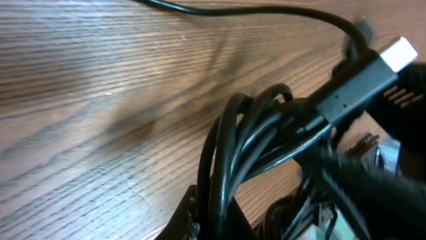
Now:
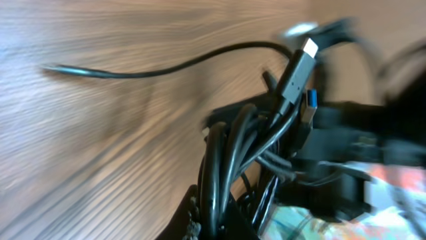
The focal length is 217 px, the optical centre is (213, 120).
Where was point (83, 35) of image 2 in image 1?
out of view
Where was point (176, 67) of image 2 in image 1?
[284, 12]
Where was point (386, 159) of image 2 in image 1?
out of view
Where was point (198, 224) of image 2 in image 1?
on the gripper
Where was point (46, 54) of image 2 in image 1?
out of view
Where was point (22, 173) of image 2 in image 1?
[121, 84]
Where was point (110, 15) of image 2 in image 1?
out of view
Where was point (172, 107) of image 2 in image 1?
[269, 58]
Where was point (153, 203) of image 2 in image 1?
hidden
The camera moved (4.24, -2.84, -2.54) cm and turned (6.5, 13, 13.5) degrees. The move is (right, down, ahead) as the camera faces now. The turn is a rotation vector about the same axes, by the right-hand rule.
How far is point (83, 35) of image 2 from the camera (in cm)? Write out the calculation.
In image 1: out of view, so can't triangulate
Depth ≈ 18.8 cm
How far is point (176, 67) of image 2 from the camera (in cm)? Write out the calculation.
In image 1: (284, 12)
Lens distortion: small
Without the rotation = (284, 12) rotated by (-6.5, -13, -13.5) degrees = (209, 37)
Parallax in x = 209 - 176 = 33 px
Pixels from centre = 209 - 213 = -4 px
Depth = (focal length × move right - pixels from centre × move ahead) / parallax = (217 × 4.24 - (-4) × (-2.54)) / 33 = (920.08 - 10.16) / 33 = 909.92 / 33 = 27.6 cm
